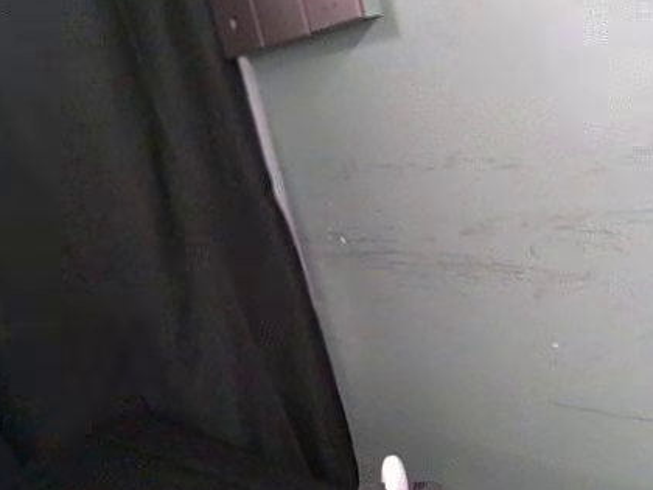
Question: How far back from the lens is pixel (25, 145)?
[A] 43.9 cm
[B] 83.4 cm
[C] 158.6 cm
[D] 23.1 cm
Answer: B

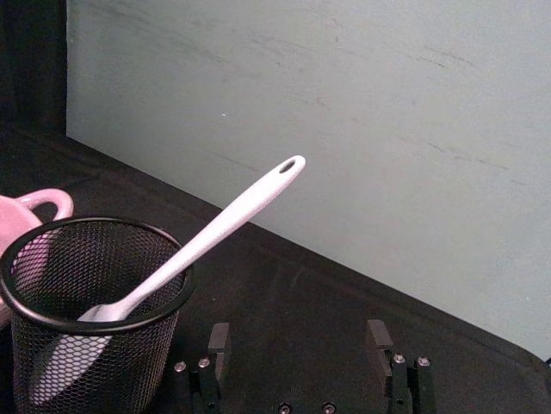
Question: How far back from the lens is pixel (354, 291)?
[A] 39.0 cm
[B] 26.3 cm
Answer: A

